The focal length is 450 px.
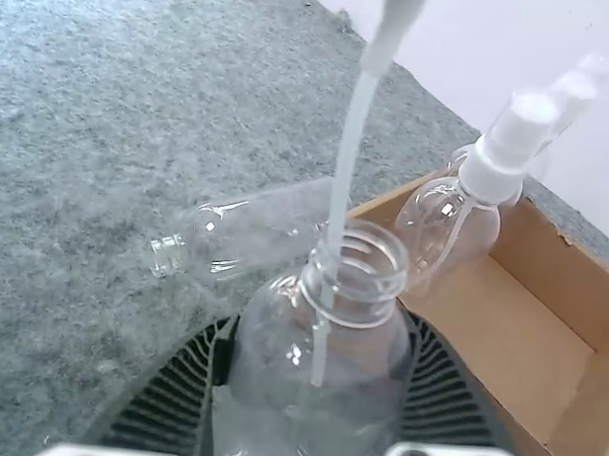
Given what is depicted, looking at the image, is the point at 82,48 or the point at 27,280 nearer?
the point at 27,280

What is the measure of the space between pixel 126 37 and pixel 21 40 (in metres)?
0.08

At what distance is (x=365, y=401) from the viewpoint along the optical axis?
110mm

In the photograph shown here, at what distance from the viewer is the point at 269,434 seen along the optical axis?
116mm

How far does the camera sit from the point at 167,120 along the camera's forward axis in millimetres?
316

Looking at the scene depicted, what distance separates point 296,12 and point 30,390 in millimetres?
476

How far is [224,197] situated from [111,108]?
99 millimetres

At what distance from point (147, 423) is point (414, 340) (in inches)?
2.56

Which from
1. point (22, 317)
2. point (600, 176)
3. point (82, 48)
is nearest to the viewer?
point (22, 317)

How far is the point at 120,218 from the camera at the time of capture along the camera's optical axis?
0.832ft

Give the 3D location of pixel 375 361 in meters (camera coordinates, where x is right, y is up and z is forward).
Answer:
(0.017, -0.033, 0.109)

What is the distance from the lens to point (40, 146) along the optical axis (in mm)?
265

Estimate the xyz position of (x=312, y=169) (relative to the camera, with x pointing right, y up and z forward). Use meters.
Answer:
(0.006, 0.046, 0.348)

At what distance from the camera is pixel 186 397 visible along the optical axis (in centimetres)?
9.3

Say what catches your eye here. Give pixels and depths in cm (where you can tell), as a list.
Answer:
- uncapped bottle [246, 231]: 28.2 cm
- open bottle [320, 380]: 11.0 cm
- cardboard box [538, 291]

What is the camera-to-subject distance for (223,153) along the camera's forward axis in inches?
12.39

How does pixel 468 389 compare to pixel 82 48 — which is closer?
pixel 468 389

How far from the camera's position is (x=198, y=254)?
0.26m
